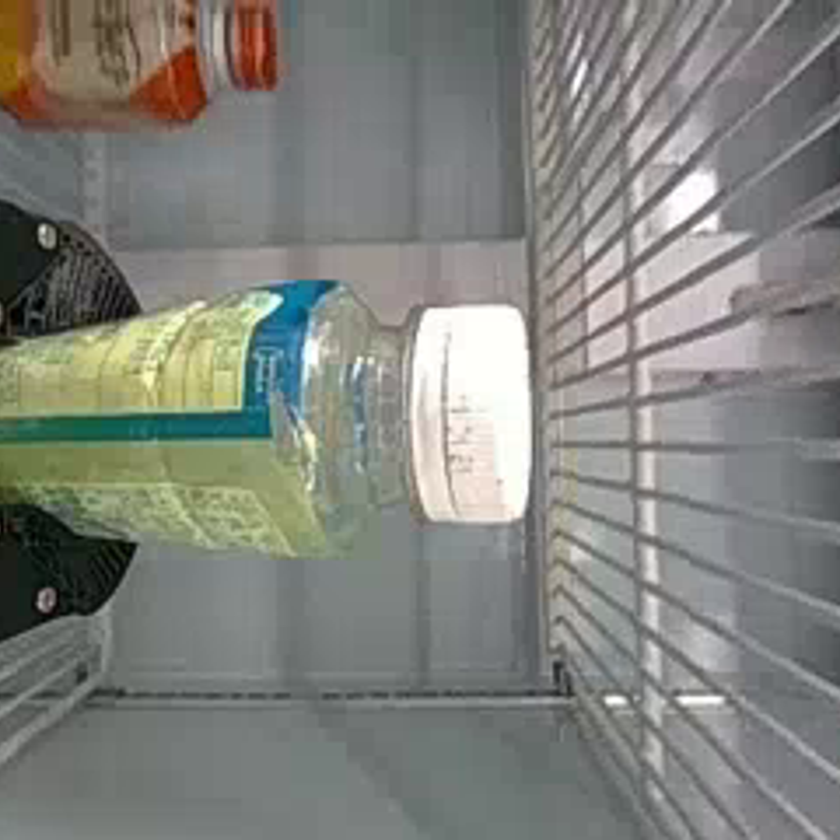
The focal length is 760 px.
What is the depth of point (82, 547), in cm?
15.9
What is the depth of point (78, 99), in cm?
34.2
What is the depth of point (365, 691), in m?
0.463
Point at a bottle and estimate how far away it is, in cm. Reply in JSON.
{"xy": [225, 425], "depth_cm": 12.7}
